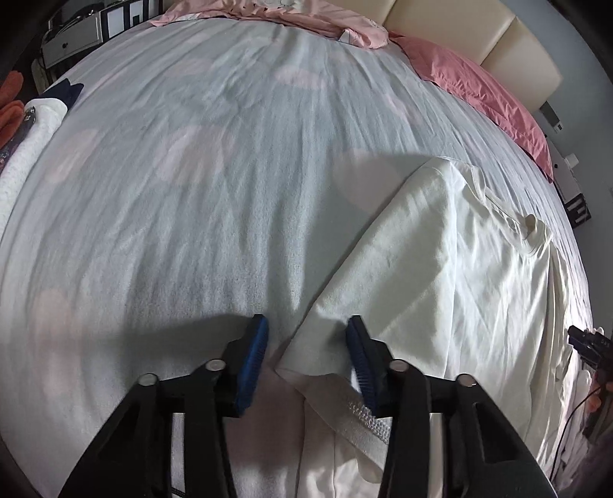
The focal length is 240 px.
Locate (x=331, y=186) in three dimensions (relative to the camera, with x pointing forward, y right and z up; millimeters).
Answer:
(171, 19, 55)

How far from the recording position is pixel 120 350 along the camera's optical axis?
0.09 meters

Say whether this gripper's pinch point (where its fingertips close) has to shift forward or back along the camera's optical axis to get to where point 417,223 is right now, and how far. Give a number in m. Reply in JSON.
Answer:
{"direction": "forward", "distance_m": 0.024}

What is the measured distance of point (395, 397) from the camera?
0.06 meters

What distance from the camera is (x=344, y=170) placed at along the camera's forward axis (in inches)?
7.15

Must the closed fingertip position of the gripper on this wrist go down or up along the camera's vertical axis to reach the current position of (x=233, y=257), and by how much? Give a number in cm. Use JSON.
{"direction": "up", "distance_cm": 3.6}

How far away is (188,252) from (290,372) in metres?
0.09

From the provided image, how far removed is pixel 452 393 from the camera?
0.199 ft

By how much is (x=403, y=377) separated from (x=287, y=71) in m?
0.34

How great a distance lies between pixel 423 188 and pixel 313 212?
9.3cm

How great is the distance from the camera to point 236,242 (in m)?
0.14

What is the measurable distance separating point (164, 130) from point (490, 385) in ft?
1.22

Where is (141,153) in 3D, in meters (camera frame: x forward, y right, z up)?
(0.142, -0.135, 0.087)

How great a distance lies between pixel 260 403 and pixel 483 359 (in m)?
0.19

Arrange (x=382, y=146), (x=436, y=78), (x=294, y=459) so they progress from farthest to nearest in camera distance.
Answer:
1. (x=436, y=78)
2. (x=382, y=146)
3. (x=294, y=459)

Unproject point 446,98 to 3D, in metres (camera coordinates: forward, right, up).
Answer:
(0.378, 0.324, 0.374)

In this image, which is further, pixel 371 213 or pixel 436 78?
pixel 436 78

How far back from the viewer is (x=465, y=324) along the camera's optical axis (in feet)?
0.52

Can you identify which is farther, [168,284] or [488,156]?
[488,156]

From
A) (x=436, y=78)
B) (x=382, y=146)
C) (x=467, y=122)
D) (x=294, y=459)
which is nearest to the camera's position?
(x=294, y=459)

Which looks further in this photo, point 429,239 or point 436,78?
point 436,78

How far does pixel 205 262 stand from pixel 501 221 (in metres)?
0.34

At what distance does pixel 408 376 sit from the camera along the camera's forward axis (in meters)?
0.07

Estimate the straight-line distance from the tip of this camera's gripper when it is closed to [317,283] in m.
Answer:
0.02

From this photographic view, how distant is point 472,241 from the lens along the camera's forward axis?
0.645 feet

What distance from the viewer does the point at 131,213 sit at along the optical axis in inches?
4.88

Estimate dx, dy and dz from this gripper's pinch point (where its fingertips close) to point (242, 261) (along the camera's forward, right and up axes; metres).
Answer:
(0.002, -0.037, 0.034)
